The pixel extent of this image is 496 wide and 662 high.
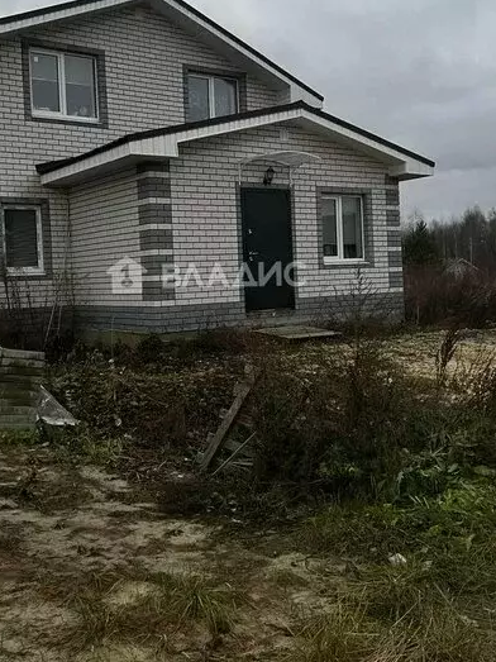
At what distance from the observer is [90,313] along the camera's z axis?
1213 cm

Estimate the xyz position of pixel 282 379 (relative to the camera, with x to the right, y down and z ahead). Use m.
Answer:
(0.24, 0.33, 4.95)

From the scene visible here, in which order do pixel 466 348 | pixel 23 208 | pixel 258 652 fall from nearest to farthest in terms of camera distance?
1. pixel 258 652
2. pixel 466 348
3. pixel 23 208

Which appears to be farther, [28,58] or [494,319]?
[494,319]

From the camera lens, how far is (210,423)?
21.3 feet

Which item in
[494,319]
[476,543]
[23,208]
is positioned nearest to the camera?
[476,543]

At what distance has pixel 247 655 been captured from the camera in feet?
9.07

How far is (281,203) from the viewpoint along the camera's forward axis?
40.2 ft

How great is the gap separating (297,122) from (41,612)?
1018cm

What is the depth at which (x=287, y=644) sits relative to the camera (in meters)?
2.84

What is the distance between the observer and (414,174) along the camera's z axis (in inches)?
527

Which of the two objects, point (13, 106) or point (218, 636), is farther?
point (13, 106)

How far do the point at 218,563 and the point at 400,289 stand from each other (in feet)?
35.7

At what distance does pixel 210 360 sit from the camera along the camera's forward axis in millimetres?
9851

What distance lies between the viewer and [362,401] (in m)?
4.71

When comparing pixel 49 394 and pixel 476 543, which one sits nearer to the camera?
pixel 476 543

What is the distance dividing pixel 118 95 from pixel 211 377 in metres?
7.14

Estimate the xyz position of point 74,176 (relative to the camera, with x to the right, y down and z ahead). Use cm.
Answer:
(-291, -258, 1140)

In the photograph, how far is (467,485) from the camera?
4.35 metres

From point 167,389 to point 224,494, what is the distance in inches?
127

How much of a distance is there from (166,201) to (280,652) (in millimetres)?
8645

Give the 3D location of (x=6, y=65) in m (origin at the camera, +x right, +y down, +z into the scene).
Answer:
(-4.18, -4.61, 11.64)

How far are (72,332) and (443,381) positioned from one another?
321 inches
